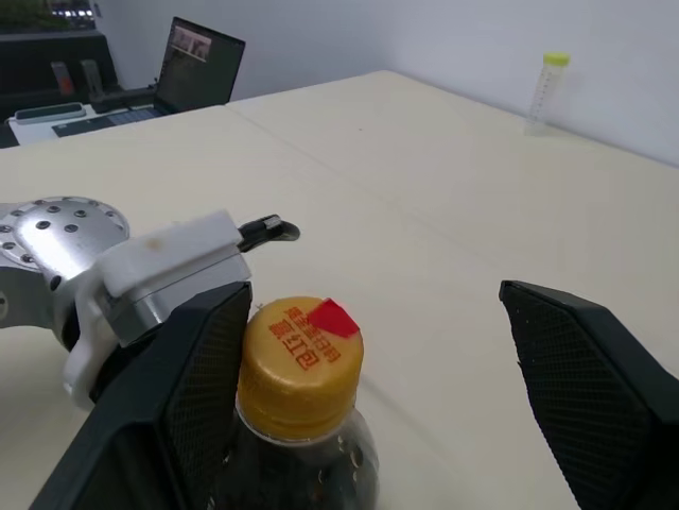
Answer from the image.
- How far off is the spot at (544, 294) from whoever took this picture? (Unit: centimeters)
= 8.6
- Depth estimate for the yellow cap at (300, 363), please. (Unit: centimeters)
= 9.1
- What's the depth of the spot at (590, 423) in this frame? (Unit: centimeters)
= 6.8
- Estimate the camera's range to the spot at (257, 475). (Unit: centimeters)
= 10.3
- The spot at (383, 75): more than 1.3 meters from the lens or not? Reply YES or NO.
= NO
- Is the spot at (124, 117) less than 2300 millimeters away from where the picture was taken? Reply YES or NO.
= YES
